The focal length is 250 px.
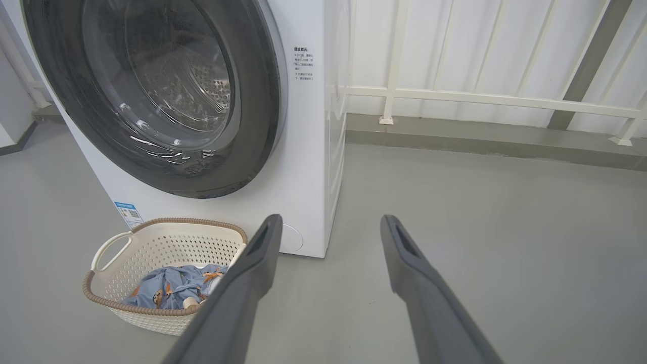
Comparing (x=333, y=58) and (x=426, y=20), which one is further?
(x=426, y=20)

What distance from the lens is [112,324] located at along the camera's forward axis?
51.4 cm

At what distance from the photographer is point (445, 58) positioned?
1.082m

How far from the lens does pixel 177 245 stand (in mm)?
619

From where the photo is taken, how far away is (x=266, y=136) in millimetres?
406

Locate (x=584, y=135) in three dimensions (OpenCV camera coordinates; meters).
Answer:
(1.217, -0.209, 1.113)

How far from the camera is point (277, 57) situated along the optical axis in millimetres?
358

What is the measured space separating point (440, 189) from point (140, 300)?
2.960 ft

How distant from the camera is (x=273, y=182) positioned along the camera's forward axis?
51.3cm

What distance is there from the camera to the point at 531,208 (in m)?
0.797

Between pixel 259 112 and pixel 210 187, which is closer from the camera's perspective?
pixel 259 112

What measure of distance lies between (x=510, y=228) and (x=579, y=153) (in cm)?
64.3

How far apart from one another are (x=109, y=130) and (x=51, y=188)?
78.5 centimetres

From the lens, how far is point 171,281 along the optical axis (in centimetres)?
54.2

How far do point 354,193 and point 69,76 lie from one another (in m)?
0.760

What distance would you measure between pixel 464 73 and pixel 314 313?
113.7cm

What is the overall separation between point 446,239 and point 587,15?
1043 mm

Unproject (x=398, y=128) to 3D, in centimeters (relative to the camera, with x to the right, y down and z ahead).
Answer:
(37.0, -24.9, 120.8)

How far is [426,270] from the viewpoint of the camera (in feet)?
0.247

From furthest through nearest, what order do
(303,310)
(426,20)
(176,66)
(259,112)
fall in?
(426,20) → (303,310) → (176,66) → (259,112)

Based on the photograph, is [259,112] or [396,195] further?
[396,195]

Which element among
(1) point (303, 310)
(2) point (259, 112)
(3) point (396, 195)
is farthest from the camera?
(3) point (396, 195)

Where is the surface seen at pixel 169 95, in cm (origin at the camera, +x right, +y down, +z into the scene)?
(-30.2, -16.9, 50.0)
